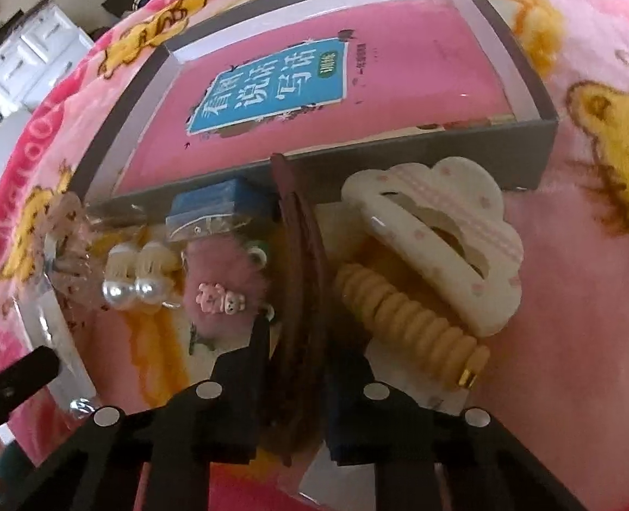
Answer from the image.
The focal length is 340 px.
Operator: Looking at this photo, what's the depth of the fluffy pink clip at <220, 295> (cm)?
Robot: Estimated at 11.9 centimeters.
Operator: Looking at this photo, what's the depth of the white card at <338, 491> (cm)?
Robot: Estimated at 9.0 centimeters.
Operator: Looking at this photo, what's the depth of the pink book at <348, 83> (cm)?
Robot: Estimated at 19.2 centimeters.
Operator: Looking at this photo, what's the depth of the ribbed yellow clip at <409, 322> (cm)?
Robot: Estimated at 10.1 centimeters.
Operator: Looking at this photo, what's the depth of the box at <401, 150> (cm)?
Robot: Estimated at 11.8 centimeters.
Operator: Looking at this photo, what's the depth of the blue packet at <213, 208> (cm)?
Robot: Estimated at 13.7 centimeters.
